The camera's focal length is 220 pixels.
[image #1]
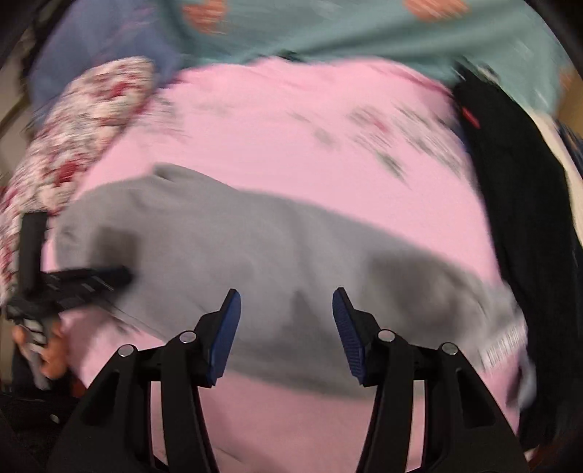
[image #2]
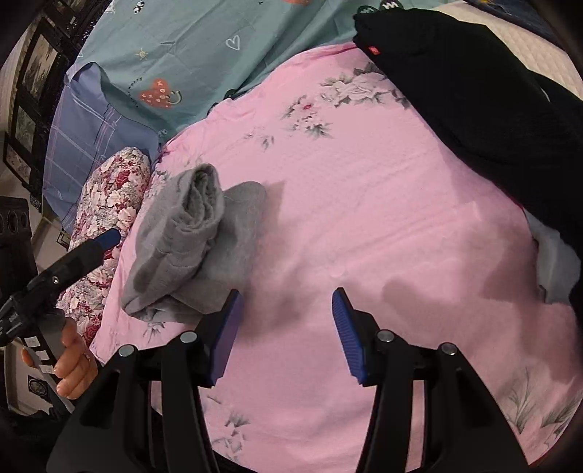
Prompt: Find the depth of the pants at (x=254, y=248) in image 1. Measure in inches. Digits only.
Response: 9.1

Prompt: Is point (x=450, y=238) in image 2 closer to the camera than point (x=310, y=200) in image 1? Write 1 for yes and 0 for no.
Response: 1

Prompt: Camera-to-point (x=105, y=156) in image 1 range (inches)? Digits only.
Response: 16.1

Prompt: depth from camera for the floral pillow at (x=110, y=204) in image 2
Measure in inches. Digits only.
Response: 23.4

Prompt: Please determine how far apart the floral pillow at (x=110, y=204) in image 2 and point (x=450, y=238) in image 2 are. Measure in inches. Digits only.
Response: 35.1

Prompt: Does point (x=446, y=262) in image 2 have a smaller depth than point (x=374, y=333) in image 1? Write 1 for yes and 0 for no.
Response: 0

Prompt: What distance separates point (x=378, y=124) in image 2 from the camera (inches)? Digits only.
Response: 10.8

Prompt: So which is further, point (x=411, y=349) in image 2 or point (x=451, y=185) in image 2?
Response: point (x=451, y=185) in image 2

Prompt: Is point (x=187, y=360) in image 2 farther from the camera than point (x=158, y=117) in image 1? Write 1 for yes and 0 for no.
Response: 0

